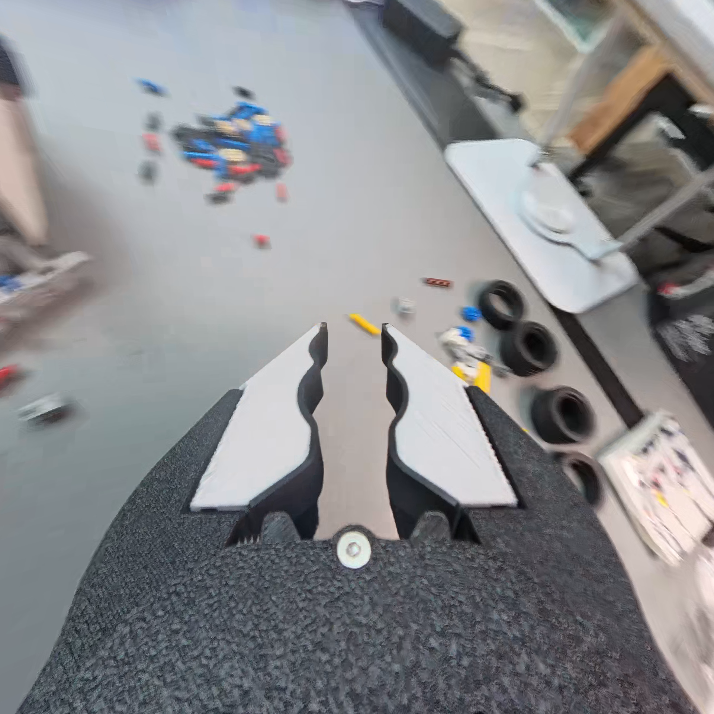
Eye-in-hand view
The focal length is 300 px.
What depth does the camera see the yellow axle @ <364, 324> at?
222 mm
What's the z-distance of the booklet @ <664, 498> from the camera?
238 mm
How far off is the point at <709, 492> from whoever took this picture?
254 mm
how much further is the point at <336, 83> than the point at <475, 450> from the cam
249 mm
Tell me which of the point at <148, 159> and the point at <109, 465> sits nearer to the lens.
The point at <109, 465>
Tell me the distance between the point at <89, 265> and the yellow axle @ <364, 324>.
178 mm
